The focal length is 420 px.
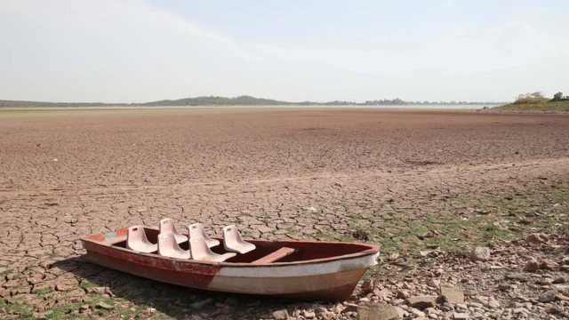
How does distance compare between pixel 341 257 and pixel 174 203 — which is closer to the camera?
pixel 341 257

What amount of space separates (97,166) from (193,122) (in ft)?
73.1

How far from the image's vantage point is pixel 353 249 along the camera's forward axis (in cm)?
432

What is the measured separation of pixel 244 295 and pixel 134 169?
27.7 ft

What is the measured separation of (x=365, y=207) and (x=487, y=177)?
434 centimetres

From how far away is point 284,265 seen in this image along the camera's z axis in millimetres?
4027

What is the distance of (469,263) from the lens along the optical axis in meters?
5.08

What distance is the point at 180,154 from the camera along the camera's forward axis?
14.9 meters

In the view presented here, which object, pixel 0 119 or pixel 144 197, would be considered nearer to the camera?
pixel 144 197

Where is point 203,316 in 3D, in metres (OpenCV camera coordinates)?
(-0.81, 1.57, 4.20)

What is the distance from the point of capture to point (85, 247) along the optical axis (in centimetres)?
539

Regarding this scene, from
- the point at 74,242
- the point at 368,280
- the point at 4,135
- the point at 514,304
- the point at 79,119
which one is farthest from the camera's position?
the point at 79,119

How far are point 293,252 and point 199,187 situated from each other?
17.3ft

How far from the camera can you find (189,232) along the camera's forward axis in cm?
513

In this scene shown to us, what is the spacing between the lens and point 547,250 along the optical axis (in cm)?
529

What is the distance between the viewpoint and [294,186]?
31.6ft

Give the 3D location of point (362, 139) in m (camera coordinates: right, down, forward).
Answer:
(3.64, -0.98, 19.66)

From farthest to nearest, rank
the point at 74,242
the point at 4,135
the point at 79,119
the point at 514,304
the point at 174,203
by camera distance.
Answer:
1. the point at 79,119
2. the point at 4,135
3. the point at 174,203
4. the point at 74,242
5. the point at 514,304

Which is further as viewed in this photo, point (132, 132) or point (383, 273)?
point (132, 132)

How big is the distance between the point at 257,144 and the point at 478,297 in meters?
14.2

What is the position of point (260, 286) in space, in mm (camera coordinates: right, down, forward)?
(-235, 1266, 4195)

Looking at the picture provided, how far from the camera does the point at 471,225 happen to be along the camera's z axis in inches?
263

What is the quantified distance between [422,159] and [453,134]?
9138 mm
